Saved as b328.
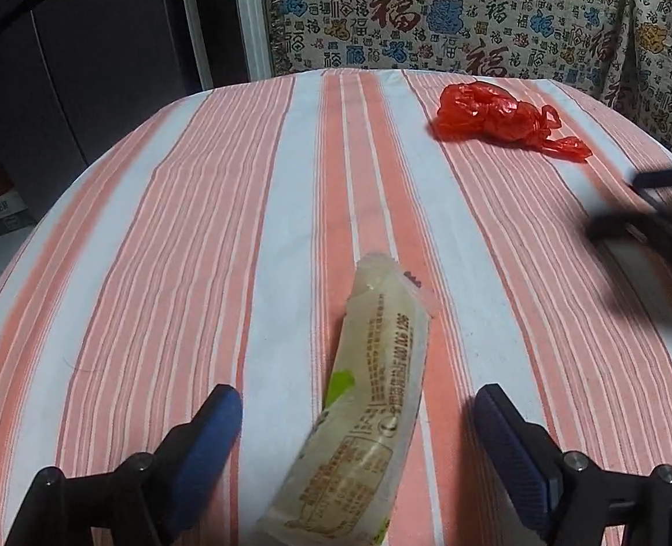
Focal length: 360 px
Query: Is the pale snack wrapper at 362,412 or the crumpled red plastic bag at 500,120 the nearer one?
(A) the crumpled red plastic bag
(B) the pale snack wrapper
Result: B
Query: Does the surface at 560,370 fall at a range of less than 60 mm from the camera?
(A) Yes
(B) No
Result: B
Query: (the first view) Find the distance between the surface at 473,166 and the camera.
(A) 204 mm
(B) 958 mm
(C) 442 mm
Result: A
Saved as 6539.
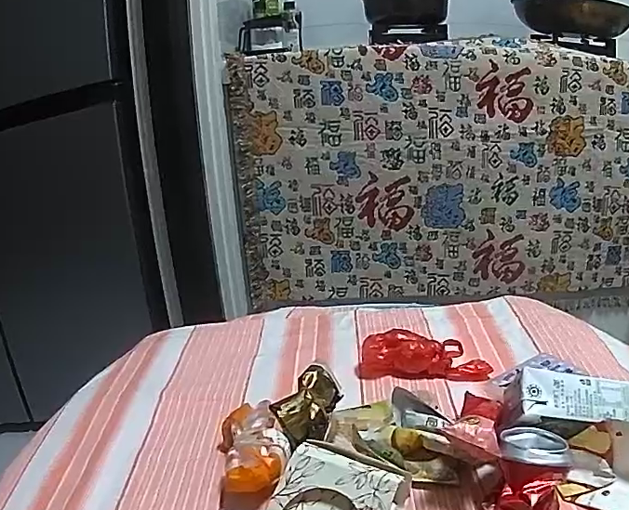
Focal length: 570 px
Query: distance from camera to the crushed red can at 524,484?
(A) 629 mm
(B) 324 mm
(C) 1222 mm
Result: B
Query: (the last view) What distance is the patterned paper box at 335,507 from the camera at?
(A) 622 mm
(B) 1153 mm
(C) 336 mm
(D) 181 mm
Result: C
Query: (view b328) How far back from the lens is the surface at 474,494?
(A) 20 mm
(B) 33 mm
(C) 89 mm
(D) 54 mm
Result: C
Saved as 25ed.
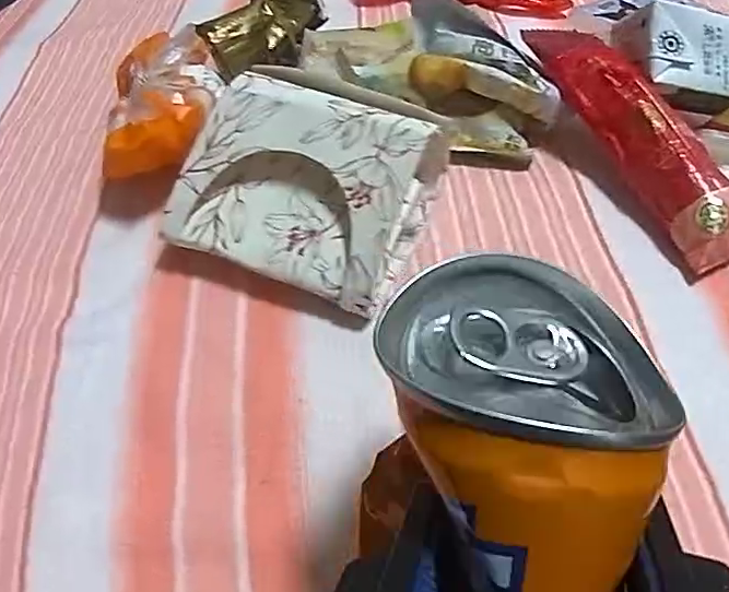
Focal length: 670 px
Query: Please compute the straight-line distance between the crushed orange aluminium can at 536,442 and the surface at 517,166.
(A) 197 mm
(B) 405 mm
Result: A
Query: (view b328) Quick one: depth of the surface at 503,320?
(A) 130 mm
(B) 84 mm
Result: A
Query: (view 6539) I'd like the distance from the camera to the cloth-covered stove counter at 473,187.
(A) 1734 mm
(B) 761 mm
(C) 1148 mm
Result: C
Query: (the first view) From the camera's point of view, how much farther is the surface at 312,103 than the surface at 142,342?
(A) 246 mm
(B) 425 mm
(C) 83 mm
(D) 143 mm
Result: D
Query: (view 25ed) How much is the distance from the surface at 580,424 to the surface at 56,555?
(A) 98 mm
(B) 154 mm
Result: B
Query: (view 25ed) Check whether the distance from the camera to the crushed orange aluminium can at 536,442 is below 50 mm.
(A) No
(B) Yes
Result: A
